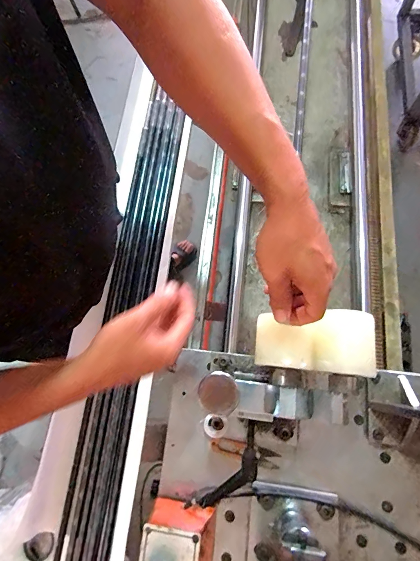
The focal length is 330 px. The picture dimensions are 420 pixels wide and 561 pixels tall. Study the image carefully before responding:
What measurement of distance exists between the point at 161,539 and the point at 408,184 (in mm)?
1720

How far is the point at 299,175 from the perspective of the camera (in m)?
0.295

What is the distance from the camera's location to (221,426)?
1.709 ft

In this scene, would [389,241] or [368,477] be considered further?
[389,241]

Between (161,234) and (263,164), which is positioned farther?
(161,234)

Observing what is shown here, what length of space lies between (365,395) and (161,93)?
0.711m

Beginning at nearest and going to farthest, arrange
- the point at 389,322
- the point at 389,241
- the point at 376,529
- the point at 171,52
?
the point at 171,52 < the point at 376,529 < the point at 389,322 < the point at 389,241

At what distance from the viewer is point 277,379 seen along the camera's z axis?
1.311 feet

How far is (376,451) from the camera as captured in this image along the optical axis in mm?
503

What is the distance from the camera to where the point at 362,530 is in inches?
18.86

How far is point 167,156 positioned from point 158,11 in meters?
0.401

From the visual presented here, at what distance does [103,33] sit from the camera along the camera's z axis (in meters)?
0.588

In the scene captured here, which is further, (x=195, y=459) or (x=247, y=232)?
(x=247, y=232)

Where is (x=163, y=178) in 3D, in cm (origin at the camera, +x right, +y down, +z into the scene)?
(-9.5, -20.7, 65.5)

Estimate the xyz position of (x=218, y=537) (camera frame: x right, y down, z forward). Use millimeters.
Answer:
(12, 366, 495)

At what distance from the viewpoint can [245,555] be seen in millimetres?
487

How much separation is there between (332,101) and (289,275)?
2.311 feet

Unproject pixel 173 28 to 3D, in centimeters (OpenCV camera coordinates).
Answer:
(-3.2, -21.8, 27.4)

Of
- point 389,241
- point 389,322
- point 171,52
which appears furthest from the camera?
point 389,241

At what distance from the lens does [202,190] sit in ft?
5.182

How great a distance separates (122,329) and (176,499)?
1.016 feet

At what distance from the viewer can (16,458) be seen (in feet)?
4.548

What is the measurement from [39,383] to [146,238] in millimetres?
335
